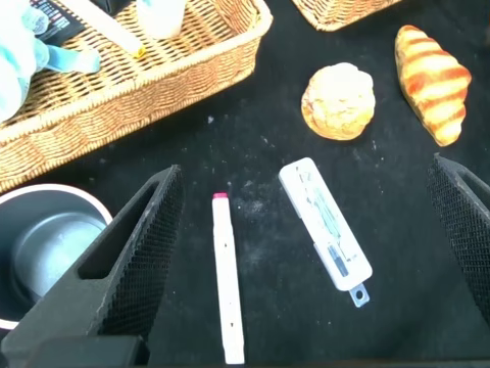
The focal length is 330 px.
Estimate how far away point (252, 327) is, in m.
0.27
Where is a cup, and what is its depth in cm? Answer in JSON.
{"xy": [32, 231], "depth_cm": 24.5}
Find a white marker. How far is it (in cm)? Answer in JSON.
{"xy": [225, 241], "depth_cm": 27.4}
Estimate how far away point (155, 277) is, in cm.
9.6
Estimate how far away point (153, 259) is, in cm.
9.4
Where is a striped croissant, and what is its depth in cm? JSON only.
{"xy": [435, 80], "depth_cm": 36.5}
